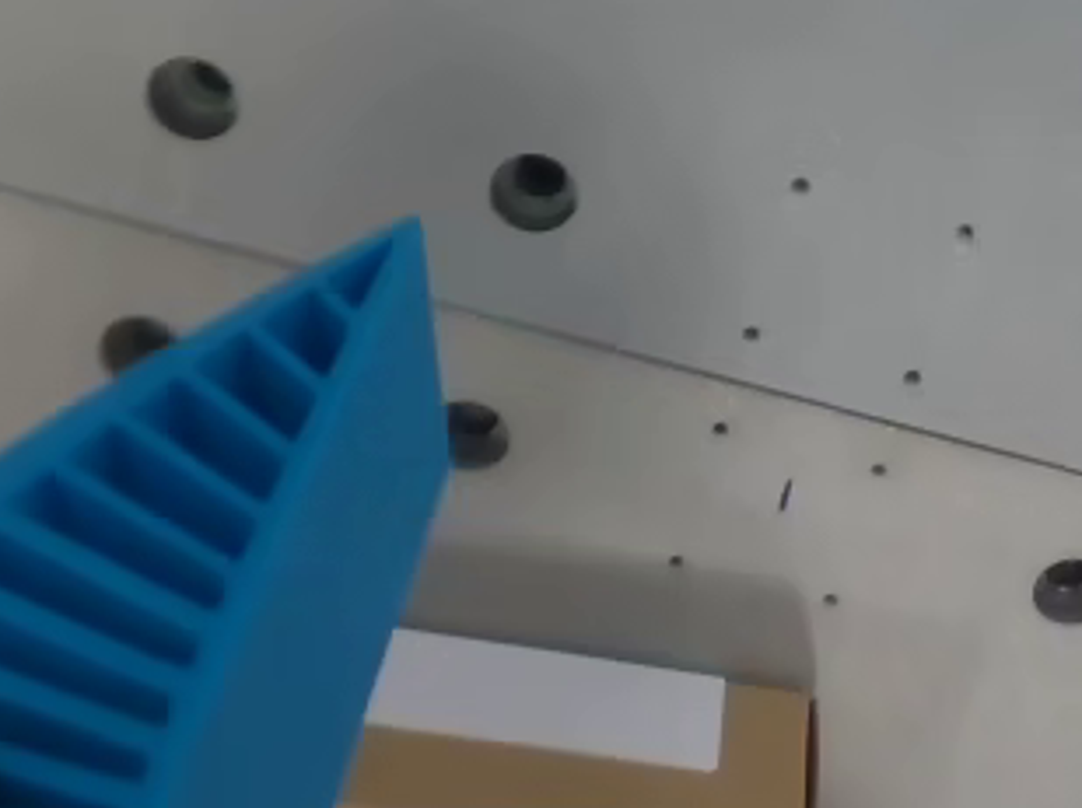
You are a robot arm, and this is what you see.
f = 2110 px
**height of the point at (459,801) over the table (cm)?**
5.9

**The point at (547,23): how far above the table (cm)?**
0.0

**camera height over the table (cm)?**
40.1

